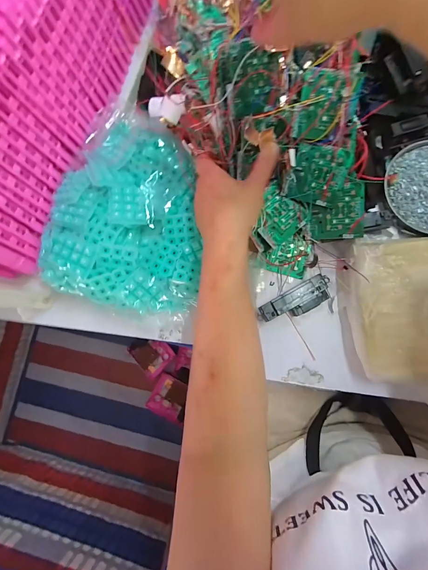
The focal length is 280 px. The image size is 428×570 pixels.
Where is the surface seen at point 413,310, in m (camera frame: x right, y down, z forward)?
(0.250, 0.031, 0.344)

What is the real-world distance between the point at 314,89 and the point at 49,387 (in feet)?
4.327

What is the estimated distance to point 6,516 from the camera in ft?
2.785

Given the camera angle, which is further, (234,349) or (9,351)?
(9,351)

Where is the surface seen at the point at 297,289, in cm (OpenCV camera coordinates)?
(11.2, 0.4, 37.1)

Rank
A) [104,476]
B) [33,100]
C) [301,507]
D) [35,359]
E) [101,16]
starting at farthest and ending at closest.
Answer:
[35,359] → [104,476] → [101,16] → [33,100] → [301,507]

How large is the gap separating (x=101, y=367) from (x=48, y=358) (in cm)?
26.5

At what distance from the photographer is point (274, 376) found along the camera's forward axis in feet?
1.319

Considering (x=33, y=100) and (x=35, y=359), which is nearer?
(x=33, y=100)

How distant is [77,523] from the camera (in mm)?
887

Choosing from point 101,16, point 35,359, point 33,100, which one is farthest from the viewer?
point 35,359

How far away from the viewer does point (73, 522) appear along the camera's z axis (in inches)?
34.99

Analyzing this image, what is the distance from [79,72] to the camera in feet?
1.213

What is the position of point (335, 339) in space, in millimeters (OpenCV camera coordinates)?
(171, 74, 394)

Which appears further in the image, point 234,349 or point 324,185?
point 324,185

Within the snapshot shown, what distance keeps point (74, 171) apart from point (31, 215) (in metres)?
0.090

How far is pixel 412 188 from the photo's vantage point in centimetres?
37.1

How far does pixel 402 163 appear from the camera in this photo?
0.383m

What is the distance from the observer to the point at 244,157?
0.338 m

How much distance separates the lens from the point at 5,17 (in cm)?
27.7

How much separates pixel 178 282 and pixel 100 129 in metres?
0.275

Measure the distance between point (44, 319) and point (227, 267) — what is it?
13.25 inches

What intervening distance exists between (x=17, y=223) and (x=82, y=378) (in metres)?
0.914
